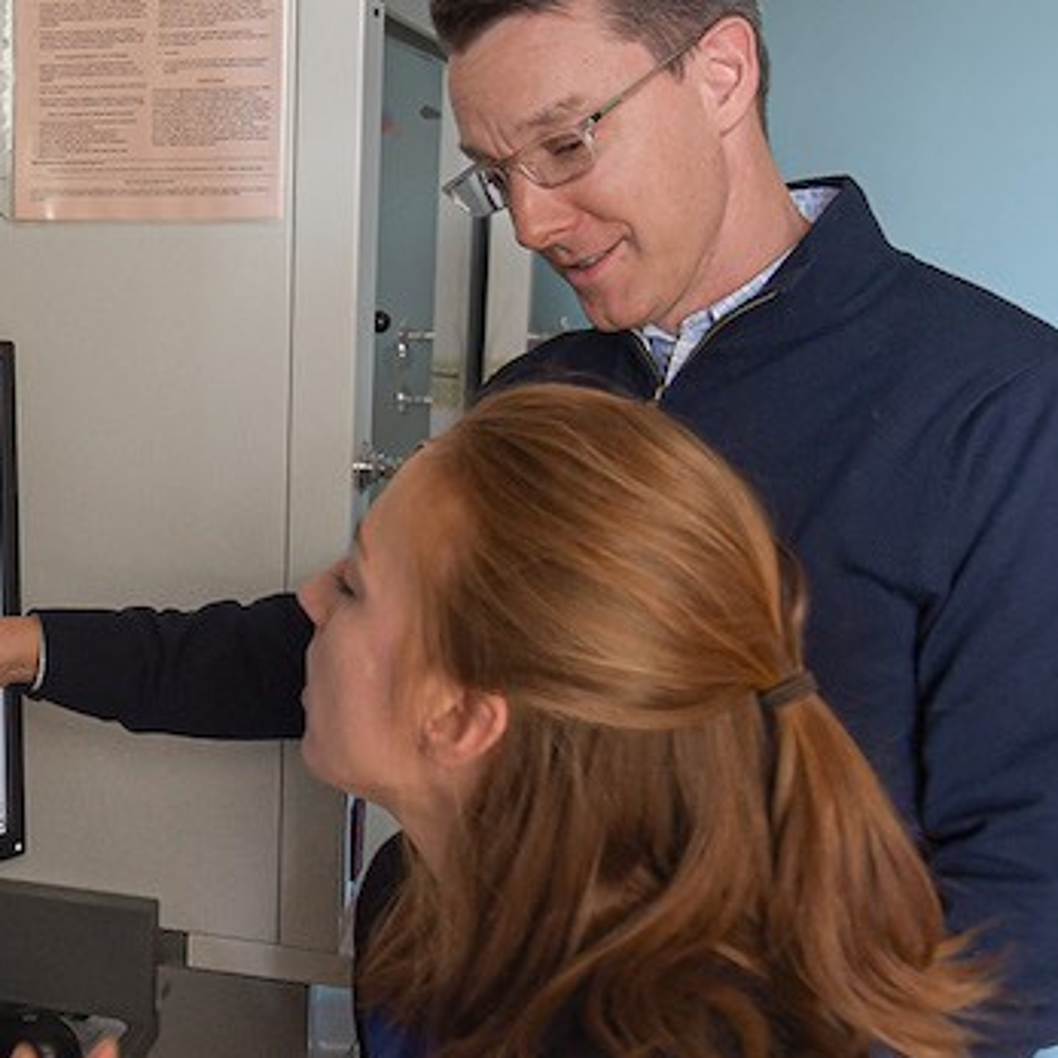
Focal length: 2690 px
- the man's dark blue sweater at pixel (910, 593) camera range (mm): 1589
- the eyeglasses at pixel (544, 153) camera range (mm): 1623
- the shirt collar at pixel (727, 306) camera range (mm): 1688
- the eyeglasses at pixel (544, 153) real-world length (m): 0.18
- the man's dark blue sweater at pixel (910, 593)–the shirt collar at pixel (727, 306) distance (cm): 23
